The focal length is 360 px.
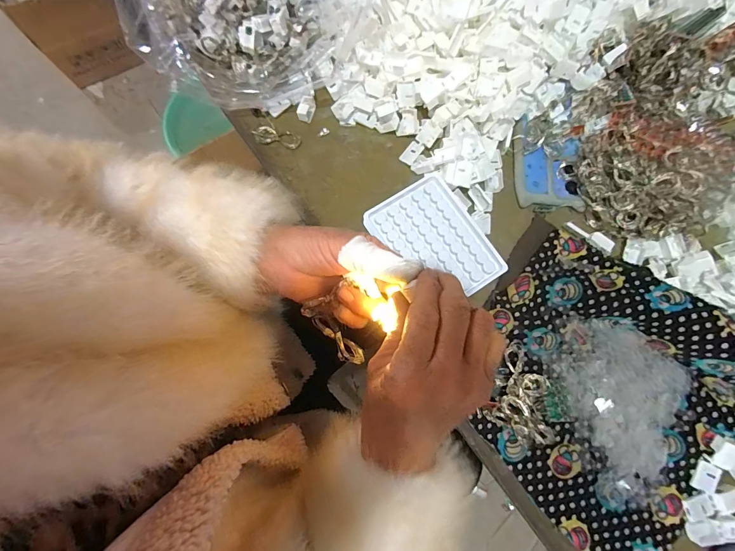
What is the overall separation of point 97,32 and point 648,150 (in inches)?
57.07

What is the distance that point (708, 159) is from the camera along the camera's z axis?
0.357m

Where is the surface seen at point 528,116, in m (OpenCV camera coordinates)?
(0.188, -0.186, 0.420)

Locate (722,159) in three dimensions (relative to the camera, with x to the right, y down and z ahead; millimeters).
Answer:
(353, -116, 357)

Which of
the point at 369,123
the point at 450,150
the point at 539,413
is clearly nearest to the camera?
the point at 539,413

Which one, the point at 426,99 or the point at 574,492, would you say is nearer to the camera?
the point at 574,492

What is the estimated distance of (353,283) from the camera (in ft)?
0.950

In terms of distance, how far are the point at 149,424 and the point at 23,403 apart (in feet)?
0.191

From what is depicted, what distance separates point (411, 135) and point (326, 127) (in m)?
0.101

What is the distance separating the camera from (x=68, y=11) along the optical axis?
1010 millimetres

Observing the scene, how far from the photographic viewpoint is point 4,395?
13.8 centimetres

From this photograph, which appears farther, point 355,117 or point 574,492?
point 355,117

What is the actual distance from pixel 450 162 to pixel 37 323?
14.04 inches

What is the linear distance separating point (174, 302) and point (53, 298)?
72 mm

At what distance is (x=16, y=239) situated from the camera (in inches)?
6.00

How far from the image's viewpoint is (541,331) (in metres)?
0.374

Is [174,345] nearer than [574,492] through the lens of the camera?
Yes

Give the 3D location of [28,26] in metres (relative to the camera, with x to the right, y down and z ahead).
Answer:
(-0.959, -0.704, 1.017)

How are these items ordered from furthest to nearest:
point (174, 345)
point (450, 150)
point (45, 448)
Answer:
point (450, 150) → point (174, 345) → point (45, 448)

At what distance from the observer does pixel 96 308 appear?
0.177 m

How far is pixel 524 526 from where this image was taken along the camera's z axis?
941 millimetres

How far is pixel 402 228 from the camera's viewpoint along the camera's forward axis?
37.7cm

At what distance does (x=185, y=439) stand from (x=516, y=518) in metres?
1.048
